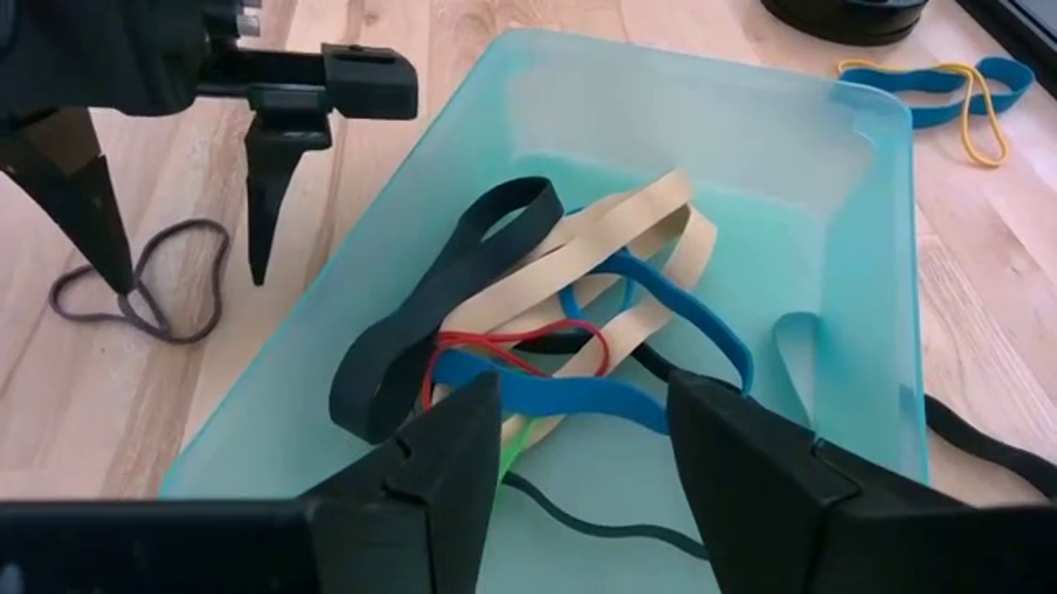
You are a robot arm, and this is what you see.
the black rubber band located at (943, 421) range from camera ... 22.6 centimetres
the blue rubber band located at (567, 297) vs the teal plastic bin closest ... the blue rubber band
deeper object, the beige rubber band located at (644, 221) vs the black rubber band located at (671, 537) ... the beige rubber band
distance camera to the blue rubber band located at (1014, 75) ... 37.4 centimetres
